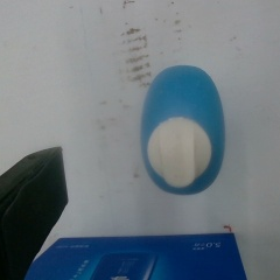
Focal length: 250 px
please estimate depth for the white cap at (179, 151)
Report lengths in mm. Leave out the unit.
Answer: 124
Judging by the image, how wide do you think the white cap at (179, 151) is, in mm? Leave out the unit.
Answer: 32
